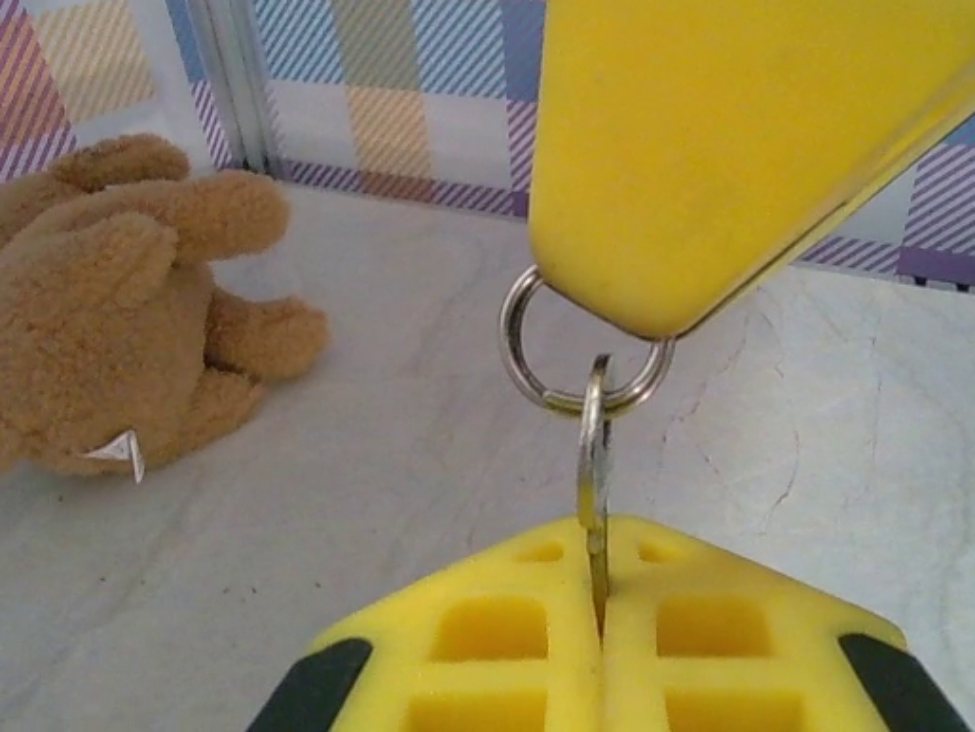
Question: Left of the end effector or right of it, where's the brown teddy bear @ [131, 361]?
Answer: left

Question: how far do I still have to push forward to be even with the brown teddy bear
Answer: about 22.1cm

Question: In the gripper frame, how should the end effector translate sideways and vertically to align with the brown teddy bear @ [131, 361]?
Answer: left by 21.2cm and down by 11.0cm

